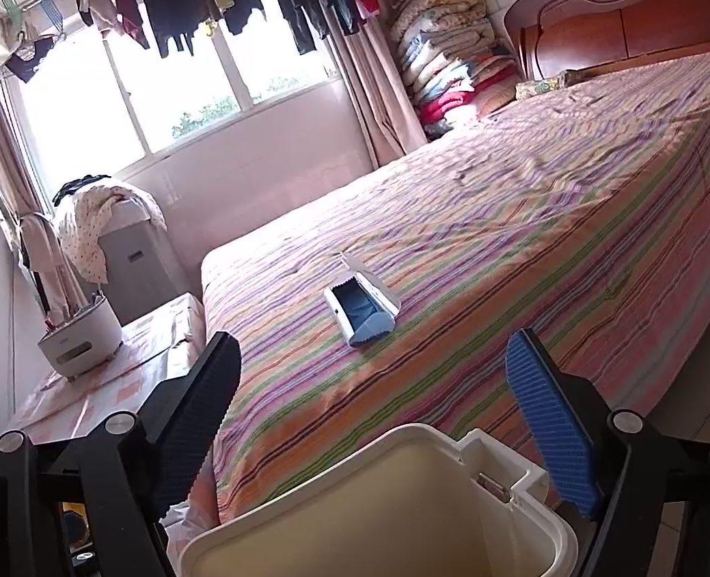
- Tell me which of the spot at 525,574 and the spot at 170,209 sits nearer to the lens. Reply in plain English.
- The spot at 525,574 sits closer.
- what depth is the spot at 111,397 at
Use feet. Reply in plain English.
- I'd say 2 ft.
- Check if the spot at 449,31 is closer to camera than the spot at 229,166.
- Yep
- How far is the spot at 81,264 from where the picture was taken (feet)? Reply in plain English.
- The depth is 6 ft.
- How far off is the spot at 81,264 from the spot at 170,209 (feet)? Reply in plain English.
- ~3 ft
